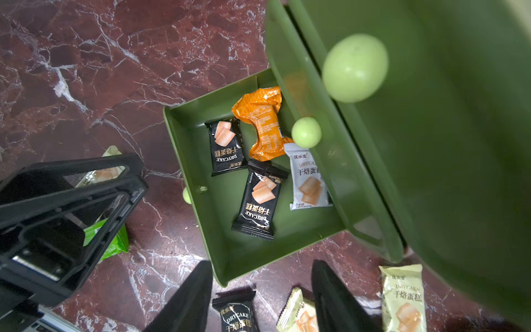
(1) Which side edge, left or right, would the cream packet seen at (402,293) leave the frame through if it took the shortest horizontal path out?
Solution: Right.
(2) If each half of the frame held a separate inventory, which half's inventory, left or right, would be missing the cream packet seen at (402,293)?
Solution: Left.
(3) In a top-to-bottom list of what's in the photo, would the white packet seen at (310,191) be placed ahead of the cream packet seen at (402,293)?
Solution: Yes.
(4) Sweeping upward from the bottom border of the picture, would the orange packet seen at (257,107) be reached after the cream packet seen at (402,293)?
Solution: Yes.
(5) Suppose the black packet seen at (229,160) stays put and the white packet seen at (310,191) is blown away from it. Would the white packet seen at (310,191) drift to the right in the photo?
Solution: Yes.
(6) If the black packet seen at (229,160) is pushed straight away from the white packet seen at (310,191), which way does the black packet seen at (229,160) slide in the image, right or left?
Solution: Left.
